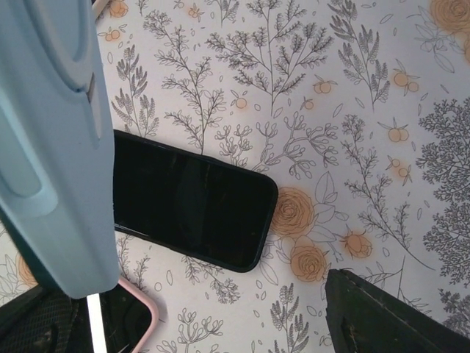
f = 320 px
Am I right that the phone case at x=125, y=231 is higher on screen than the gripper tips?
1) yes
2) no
1)
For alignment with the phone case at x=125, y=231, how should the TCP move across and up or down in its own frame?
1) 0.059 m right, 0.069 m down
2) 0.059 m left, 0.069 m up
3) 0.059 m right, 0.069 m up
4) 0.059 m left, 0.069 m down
4)
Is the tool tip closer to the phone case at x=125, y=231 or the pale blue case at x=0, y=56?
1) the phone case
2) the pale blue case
2)
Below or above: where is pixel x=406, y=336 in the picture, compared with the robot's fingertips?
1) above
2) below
2)
